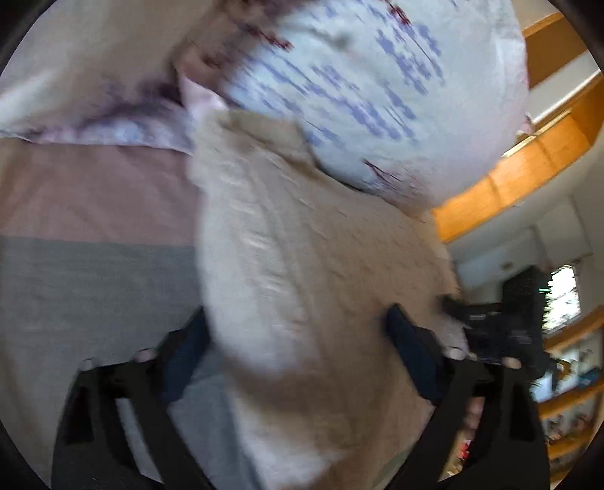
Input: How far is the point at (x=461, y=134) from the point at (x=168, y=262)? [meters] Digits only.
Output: 0.242
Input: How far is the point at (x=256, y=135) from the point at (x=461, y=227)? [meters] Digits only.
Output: 2.054
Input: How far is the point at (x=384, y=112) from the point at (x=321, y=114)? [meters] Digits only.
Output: 0.045
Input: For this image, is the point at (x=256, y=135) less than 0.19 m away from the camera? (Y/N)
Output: Y
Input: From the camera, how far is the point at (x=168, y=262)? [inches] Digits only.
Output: 4.2
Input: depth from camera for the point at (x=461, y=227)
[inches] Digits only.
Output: 64.4
